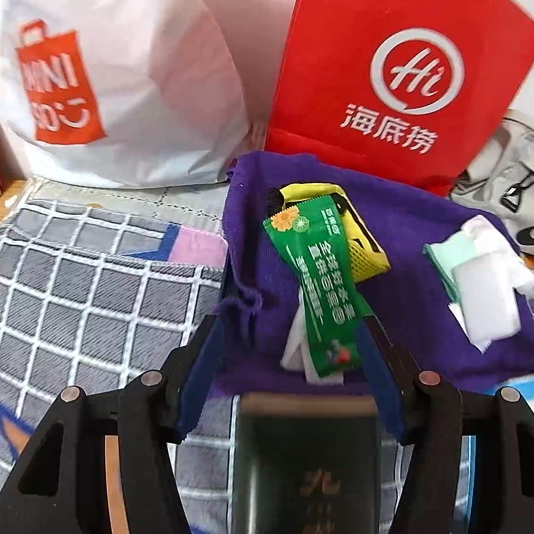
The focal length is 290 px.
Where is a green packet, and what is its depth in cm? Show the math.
Position in the image: (306, 233)
Edge pixels: (295, 204), (354, 368)
Span in the image = √((354 - 295)² + (368 - 204)²) = 174 px
Physical span ≈ 12.6 cm
Depth = focal length · physical span / span in the image = 290 · 12.6 / 174 = 21.0 cm
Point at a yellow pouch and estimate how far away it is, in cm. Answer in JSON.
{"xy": [369, 261], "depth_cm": 21.2}
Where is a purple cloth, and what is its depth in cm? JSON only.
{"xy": [403, 216], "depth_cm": 30.7}
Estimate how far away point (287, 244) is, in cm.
20.6
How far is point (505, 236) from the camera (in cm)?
30.3
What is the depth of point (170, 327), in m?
0.19
